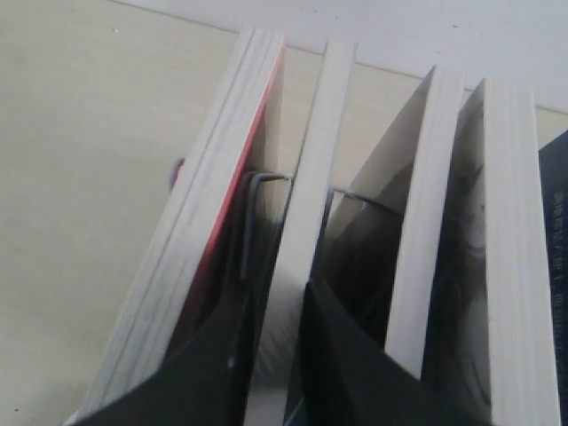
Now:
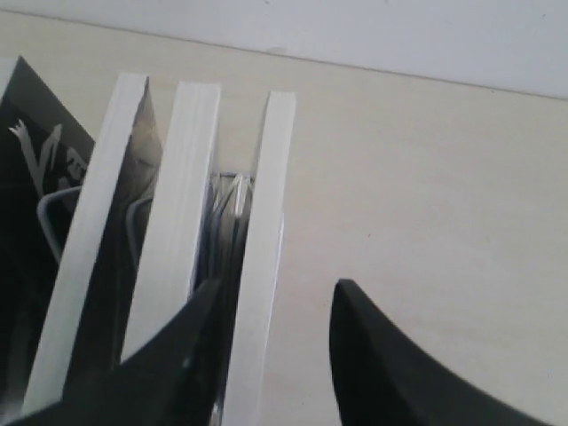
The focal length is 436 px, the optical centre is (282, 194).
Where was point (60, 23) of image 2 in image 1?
[226, 37]
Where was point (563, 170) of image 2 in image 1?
out of view
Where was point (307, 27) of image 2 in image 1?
[489, 59]
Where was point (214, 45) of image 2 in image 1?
[375, 71]
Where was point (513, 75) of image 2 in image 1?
out of view
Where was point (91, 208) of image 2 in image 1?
[427, 211]
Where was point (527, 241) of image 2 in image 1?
out of view
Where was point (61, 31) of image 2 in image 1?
[227, 44]
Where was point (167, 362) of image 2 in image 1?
on the gripper
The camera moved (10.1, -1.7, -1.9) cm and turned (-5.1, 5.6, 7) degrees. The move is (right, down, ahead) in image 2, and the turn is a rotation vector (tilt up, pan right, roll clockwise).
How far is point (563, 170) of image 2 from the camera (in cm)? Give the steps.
Same point in image 1: out of view, so can't triangulate
Estimated depth ≈ 41.2 cm
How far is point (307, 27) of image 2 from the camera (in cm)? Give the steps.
Same point in image 1: (489, 59)
Lens distortion: small
Without the rotation = (489, 59) rotated by (5.1, -5.6, -7) degrees = (425, 0)
Shift in x = 425 − 307 = 118 px
Pixels from centre = 425 − 282 = 143 px
Depth = (focal length × move right − pixels from centre × move ahead) ÷ shift = (436 × 10.1 − 143 × (-1.9)) ÷ 118 = (4403.6 − (-271.7)) ÷ 118 = 4675.3 ÷ 118 = 39.6 cm
